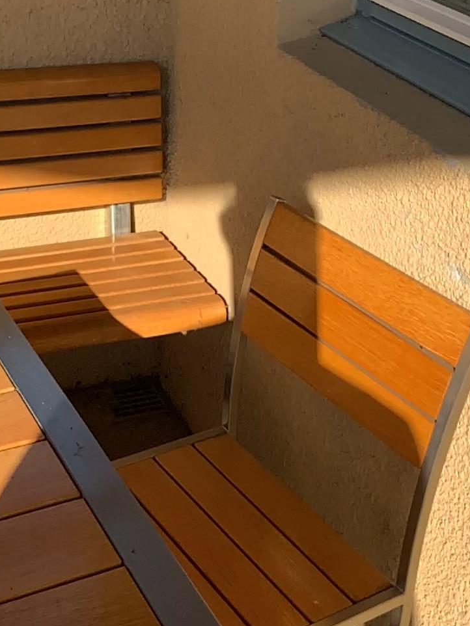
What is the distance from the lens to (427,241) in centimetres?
140

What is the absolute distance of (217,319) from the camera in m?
2.06

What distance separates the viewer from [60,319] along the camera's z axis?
2004 millimetres

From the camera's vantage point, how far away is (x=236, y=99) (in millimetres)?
1948

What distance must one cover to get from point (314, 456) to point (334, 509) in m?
0.10

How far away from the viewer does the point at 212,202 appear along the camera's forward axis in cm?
214

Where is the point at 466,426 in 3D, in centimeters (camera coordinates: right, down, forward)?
(30, 15, 138)

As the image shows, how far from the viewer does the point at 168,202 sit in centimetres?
234

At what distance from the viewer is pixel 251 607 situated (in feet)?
4.51

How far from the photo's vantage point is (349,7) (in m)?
1.79

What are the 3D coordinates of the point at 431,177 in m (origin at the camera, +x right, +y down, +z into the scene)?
(0.26, -0.18, 1.38)

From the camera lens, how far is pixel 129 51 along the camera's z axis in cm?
228

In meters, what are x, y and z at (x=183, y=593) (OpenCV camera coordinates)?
(-0.05, 0.27, 1.01)
